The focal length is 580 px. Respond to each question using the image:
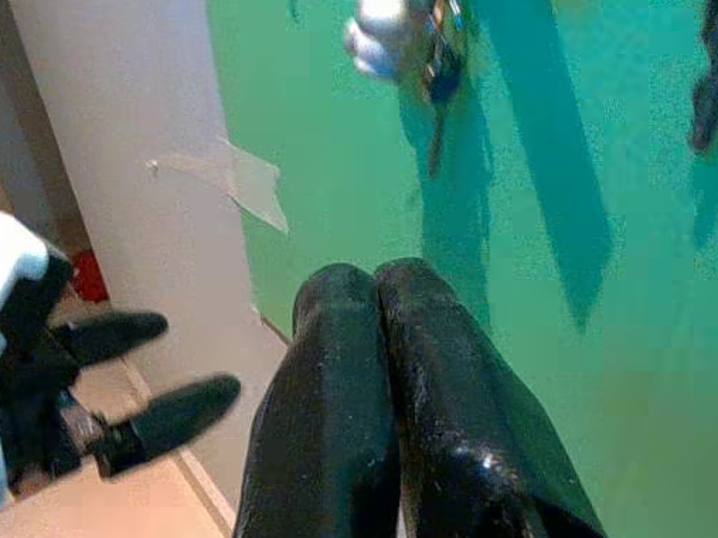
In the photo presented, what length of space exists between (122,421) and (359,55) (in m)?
0.17

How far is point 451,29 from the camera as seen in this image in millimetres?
180

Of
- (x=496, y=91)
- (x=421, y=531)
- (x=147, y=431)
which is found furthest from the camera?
(x=147, y=431)

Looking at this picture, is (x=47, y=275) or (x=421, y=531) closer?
(x=421, y=531)

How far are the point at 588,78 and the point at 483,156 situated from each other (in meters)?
0.05

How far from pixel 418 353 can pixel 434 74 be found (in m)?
0.14

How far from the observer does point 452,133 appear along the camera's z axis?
206 mm

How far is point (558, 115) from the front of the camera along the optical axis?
0.17 m

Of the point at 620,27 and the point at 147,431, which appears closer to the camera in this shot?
the point at 620,27

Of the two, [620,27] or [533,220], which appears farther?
[533,220]

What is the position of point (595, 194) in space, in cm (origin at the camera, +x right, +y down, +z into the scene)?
(7.0, -2.2, 17.2)

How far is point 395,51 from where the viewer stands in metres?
0.17

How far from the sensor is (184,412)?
243 millimetres

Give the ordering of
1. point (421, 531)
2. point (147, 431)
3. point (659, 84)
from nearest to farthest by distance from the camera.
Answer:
point (421, 531), point (659, 84), point (147, 431)

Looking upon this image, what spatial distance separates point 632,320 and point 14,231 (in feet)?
0.69

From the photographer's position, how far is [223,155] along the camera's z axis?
0.40 metres

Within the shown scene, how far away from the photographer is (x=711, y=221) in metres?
0.15

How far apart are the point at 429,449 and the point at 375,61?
13.7 cm

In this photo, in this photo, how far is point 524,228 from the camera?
0.648 feet

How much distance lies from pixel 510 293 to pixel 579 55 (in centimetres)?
8.7

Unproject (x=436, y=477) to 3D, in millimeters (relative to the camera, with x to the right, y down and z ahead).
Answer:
(8, 22, 61)

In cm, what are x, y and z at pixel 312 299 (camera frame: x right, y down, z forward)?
(-0.7, 0.4, 8.3)

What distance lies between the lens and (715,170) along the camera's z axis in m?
0.14
